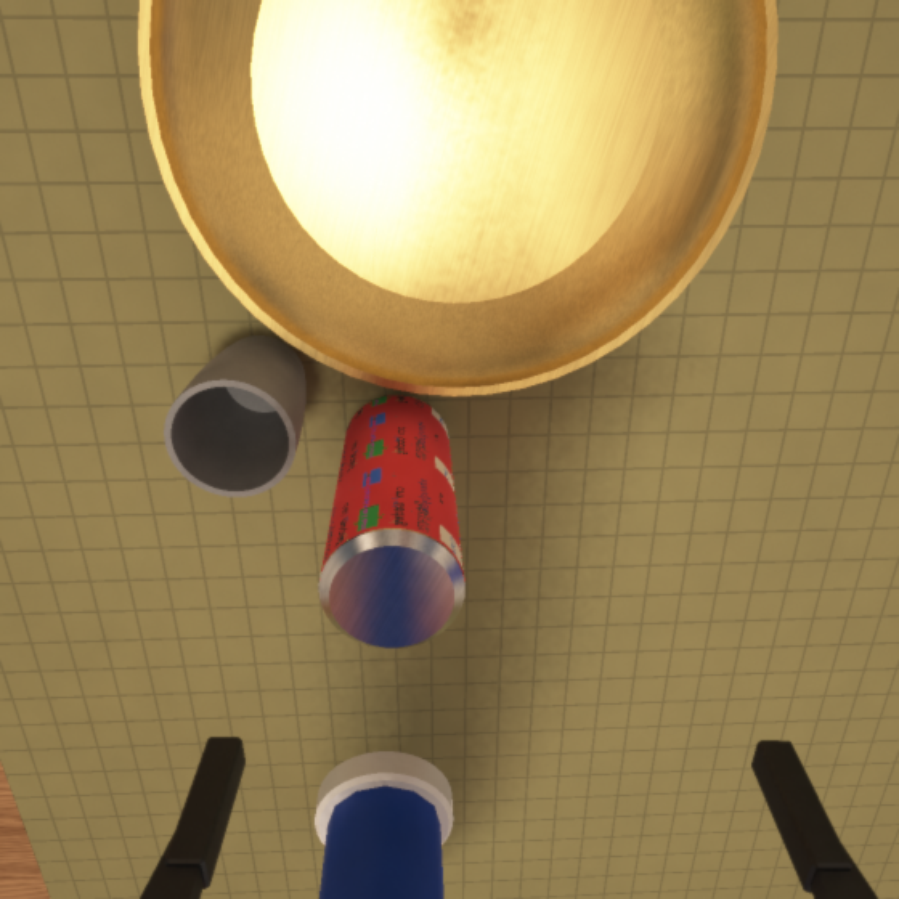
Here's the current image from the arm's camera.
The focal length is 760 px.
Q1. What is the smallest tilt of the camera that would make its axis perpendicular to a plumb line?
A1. 64°.

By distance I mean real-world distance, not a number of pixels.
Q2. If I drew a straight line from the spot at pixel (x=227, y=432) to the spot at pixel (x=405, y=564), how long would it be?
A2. 5.3 inches.

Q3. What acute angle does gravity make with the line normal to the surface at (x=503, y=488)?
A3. 0°.

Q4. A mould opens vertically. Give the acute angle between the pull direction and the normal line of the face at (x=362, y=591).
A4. 0°.

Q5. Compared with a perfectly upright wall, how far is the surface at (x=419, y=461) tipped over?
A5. 0°.

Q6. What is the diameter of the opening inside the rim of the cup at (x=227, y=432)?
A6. 1.8 inches.

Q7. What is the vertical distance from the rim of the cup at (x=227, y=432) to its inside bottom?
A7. 2.8 inches.

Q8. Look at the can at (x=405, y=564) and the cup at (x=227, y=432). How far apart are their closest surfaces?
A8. 0.9 inches.

